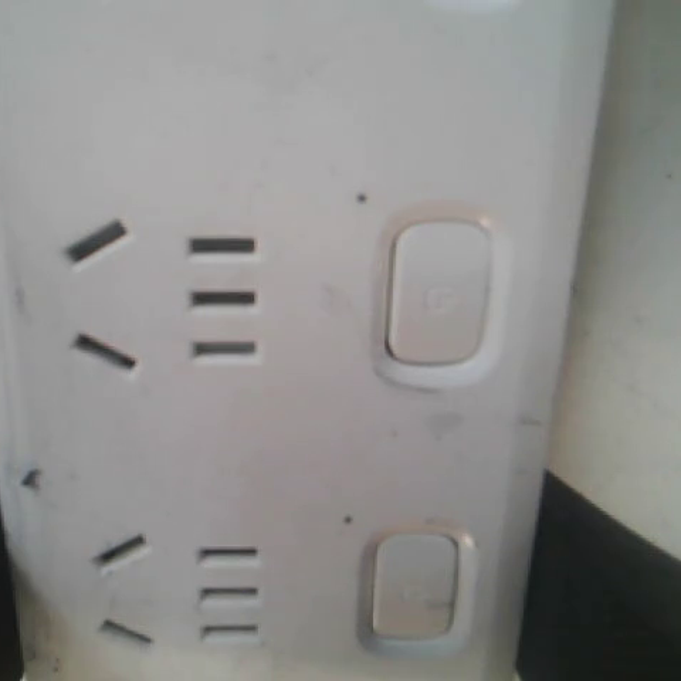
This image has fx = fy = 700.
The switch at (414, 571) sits 0.049 m from the gripper's fingertips.
